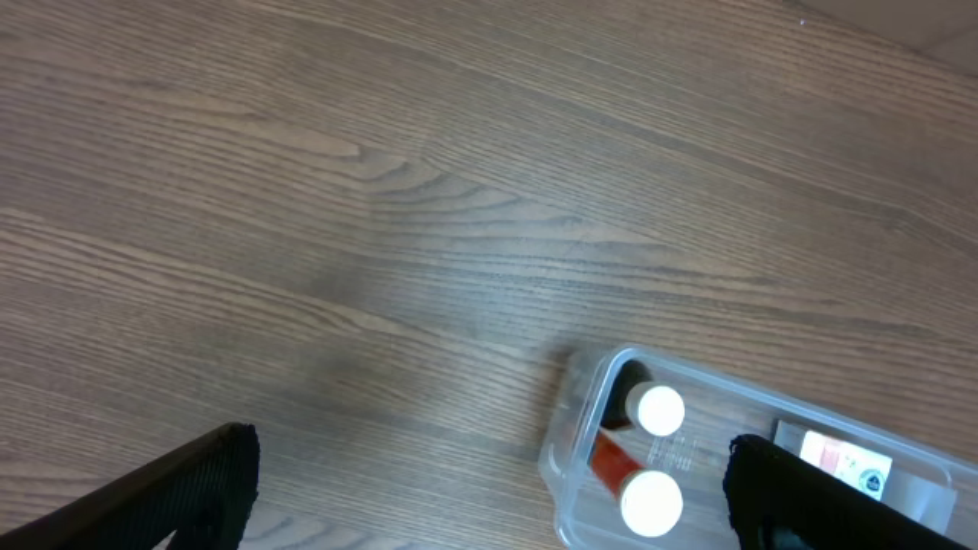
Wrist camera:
<question>side-to-side offset of the container located at (731,407) from fingertips</question>
<answer>Right 20.8cm.</answer>
